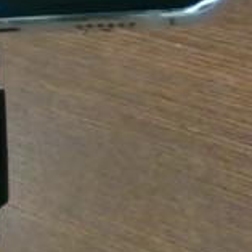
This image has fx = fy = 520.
Question: What is the distance between the camera and pixel x=81, y=241?
Options: 0.26 meters | 0.03 meters | 0.07 meters | 0.13 meters
Answer: 0.26 meters

Question: Length of the straight line joining pixel x=133, y=17 and pixel x=233, y=209?
Options: 0.30 meters | 0.12 meters | 0.19 meters | 0.47 meters
Answer: 0.19 meters

Question: How distant is pixel x=119, y=223 from pixel x=188, y=111?
Options: 0.06 meters | 0.09 meters | 0.12 meters | 0.04 meters
Answer: 0.06 meters

Question: Estimate the distance between the camera and pixel x=119, y=223.
Options: 0.09 meters | 0.15 meters | 0.26 meters
Answer: 0.26 meters

Question: whether pixel x=133, y=17 is farther from the viewer than pixel x=191, y=239
Options: Yes | No
Answer: No

Question: What depth would a depth sensor at the camera report for pixel x=188, y=111?
Options: 0.48 meters | 0.26 meters
Answer: 0.26 meters

